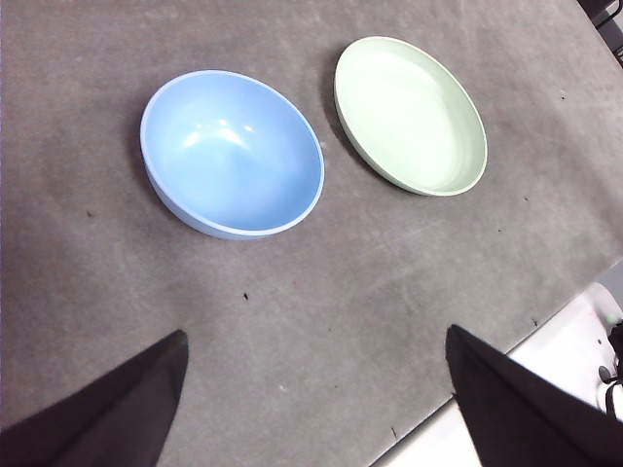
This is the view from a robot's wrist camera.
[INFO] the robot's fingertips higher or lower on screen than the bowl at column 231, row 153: lower
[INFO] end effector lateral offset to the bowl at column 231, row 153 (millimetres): left 75
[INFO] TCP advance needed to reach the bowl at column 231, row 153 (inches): 10.6
